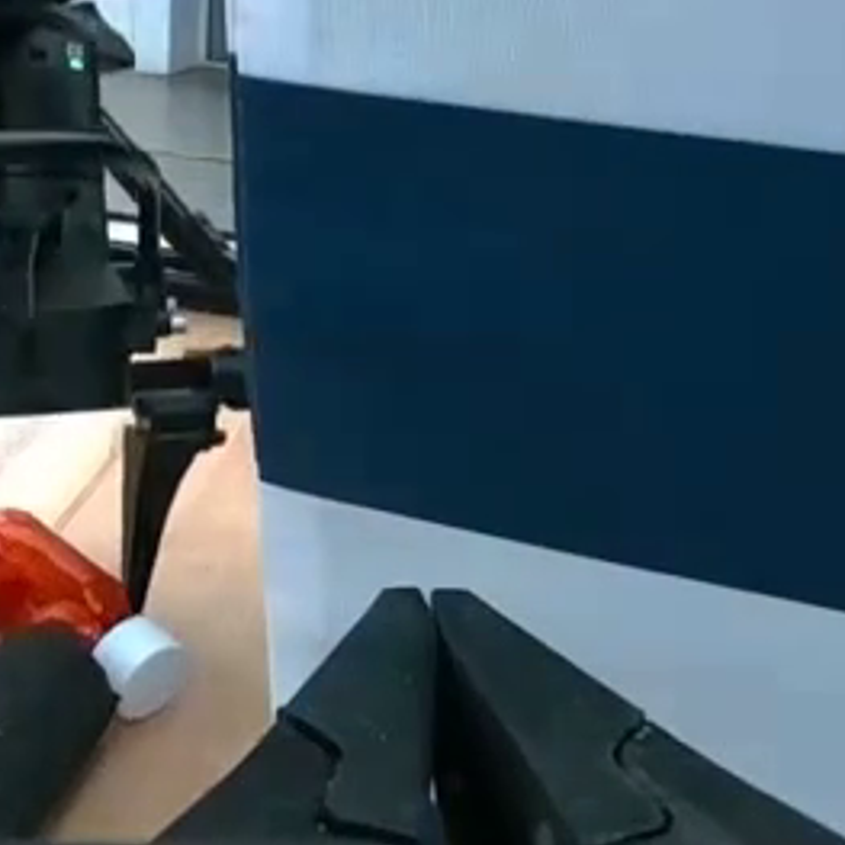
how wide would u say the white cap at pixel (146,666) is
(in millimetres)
The white cap at pixel (146,666): about 25 millimetres.
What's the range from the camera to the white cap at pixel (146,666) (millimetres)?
Approximately 336 millimetres.
